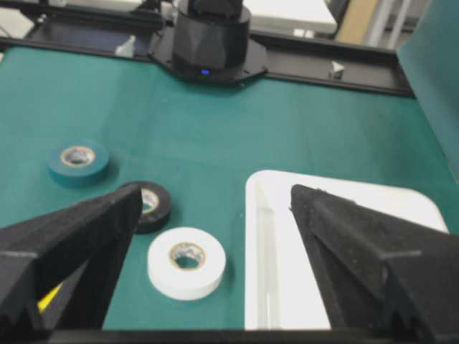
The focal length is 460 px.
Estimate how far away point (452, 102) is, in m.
0.690
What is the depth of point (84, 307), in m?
0.119
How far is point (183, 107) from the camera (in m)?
0.700
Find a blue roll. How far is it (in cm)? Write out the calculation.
Location: (77, 164)
Edges: (48, 163), (107, 163)
Size in pixels = 107 − 48 = 59 px
Actual size ≈ 6.6 cm
Depth = focal length × actual size / size in pixels = 460 × 6.6 / 59 = 51.5 cm
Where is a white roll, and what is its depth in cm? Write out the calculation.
Location: (183, 283)
Edges: (148, 263), (225, 263)
Size in pixels = 225 − 148 = 77 px
Actual size ≈ 7.5 cm
Depth = focal length × actual size / size in pixels = 460 × 7.5 / 77 = 44.8 cm
